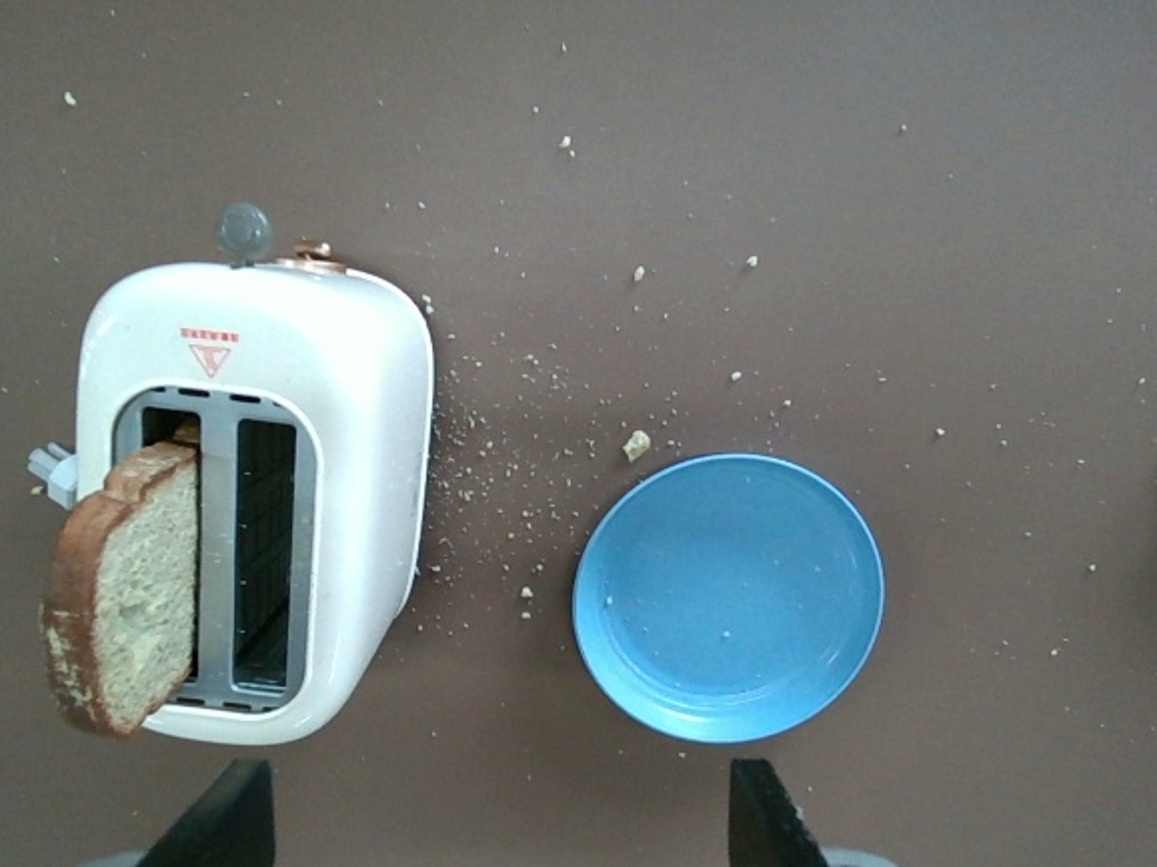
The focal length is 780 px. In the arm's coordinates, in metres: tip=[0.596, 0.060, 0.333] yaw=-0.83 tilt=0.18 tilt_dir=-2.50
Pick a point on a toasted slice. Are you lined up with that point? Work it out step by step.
Toasted slice: pixel (123, 589)
Going straight down, the gripper lands at: (545, 439)
Offset right in the image ≈ -0.152 m
Offset up in the image ≈ -0.010 m
Image right, in the arm's axes = (cos(yaw), sin(yaw)) = (cos(-0.83), sin(-0.83)) = (0.675, -0.738)
Image up, in the arm's axes = (-sin(yaw), cos(yaw)) = (0.738, 0.675)
Move = offset right × image right + offset up × image up = -0.152 × (0.675, -0.738) + (-0.010) × (0.738, 0.675) = (-0.110, 0.105) m
Goal = tip + move = (0.596, 0.060) + (-0.110, 0.105) = (0.486, 0.165) m
Length of the move = √((-0.110)² + 0.105²) = 0.152 m
Lined up (within 0.02 m)? 0.152 ≥ 0.02, so no
